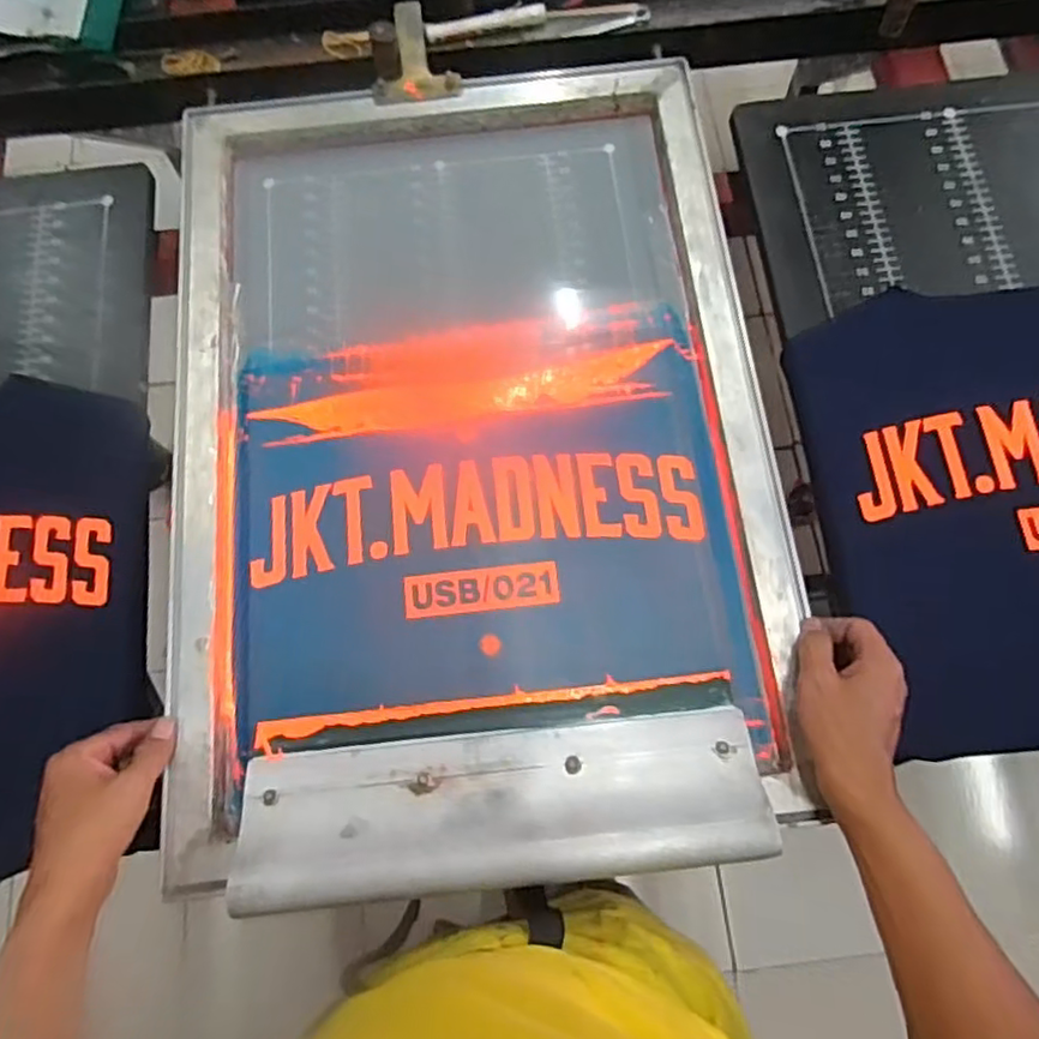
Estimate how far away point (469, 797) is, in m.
0.491
